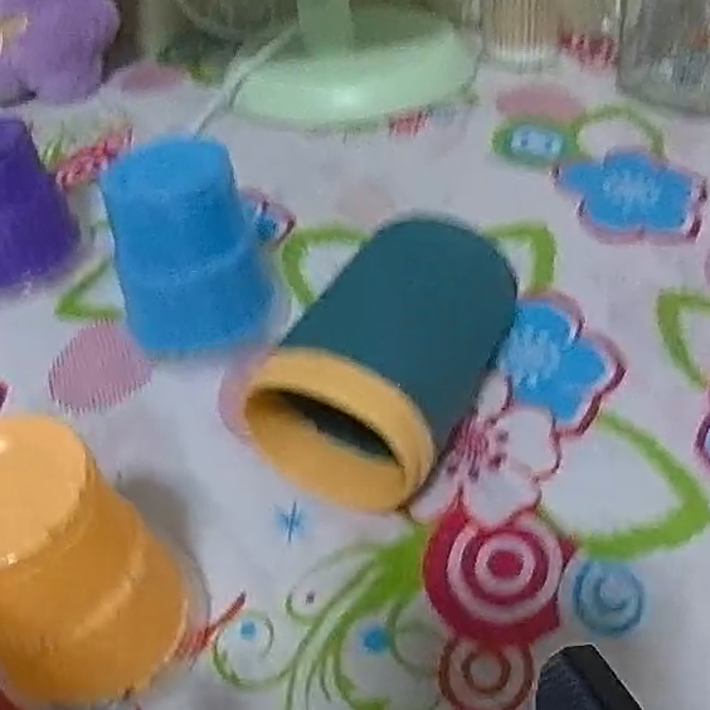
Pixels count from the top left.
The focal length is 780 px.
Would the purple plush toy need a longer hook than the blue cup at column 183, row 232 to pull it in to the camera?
yes

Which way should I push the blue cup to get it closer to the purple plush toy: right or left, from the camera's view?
left

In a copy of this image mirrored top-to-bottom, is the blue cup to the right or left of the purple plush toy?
right

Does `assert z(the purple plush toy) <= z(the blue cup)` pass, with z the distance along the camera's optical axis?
no

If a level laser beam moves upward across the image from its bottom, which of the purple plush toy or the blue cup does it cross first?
the blue cup

